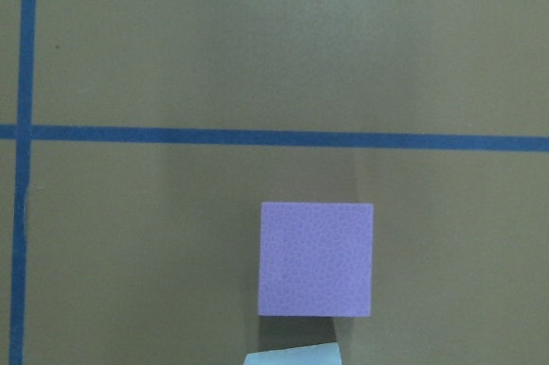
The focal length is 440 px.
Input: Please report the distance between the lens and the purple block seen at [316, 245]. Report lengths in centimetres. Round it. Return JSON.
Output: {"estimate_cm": 23}
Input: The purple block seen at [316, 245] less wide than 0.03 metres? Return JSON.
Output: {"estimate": false}
